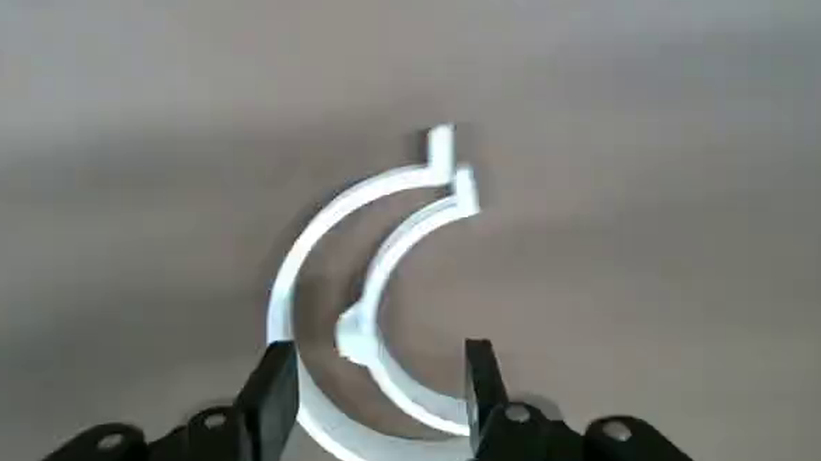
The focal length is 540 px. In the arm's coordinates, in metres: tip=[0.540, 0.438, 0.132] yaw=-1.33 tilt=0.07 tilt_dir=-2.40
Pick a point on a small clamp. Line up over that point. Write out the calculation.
Small clamp: at (399, 238)
Where the gripper would land: (389, 241)
Error right in the picture ≈ 0.005 m
Error up in the picture ≈ 0.001 m
Picture right, in the arm's axes = (cos(yaw), sin(yaw)) = (cos(-1.33), sin(-1.33)) = (0.238, -0.971)
Picture up, in the arm's axes = (-sin(yaw), cos(yaw)) = (0.971, 0.238)
Move = error right × picture right + error up × picture up = 0.005 × (0.238, -0.971) + 0.001 × (0.971, 0.238) = (0.002, -0.005) m
New position = tip + move = (0.540, 0.438) + (0.002, -0.005) = (0.542, 0.433) m
Length of the move = √(0.002² + (-0.005)²) = 0.005 m
Lined up before the move (within 0.02 m)? 0.005 < 0.02, so yes
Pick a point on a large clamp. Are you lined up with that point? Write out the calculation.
Large clamp: at (292, 264)
Where the gripper would land: (389, 241)
Error right in the picture ≈ -0.047 m
Error up in the picture ≈ -0.010 m
Picture right, in the arm's axes = (cos(yaw), sin(yaw)) = (cos(-1.33), sin(-1.33)) = (0.238, -0.971)
Picture up, in the arm's axes = (-sin(yaw), cos(yaw)) = (0.971, 0.238)
Move = error right × picture right + error up × picture up = -0.047 × (0.238, -0.971) + (-0.010) × (0.971, 0.238) = (-0.021, 0.043) m
New position = tip + move = (0.540, 0.438) + (-0.021, 0.043) = (0.519, 0.481) m
Length of the move = √((-0.021)² + 0.043²) = 0.048 m
Lined up (within 0.02 m)? 0.048 ≥ 0.02, so no
